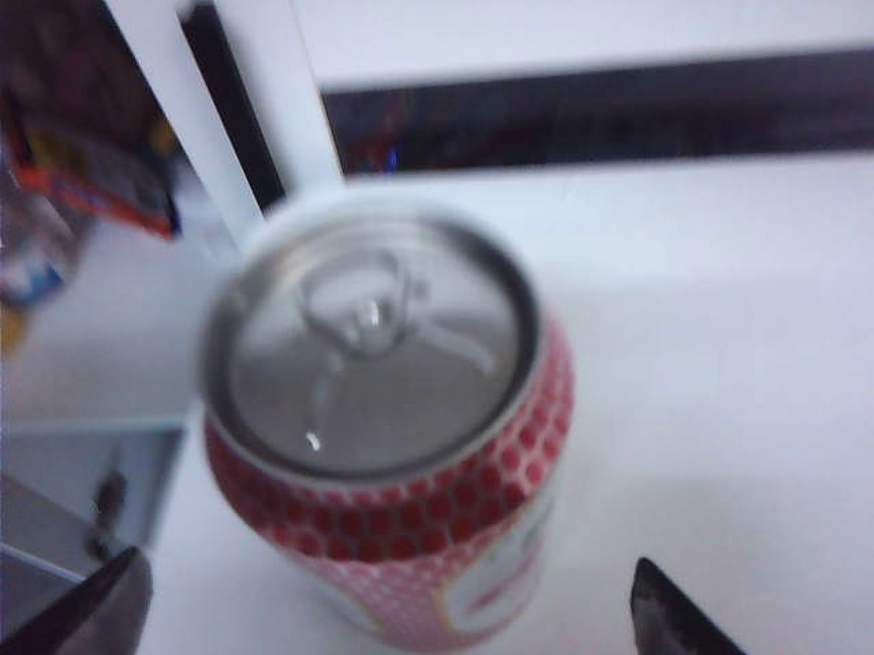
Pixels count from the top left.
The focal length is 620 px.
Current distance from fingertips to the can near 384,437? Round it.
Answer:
roughly 2 cm
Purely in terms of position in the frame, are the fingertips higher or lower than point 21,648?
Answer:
higher
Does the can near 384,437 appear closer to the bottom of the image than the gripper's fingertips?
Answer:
no
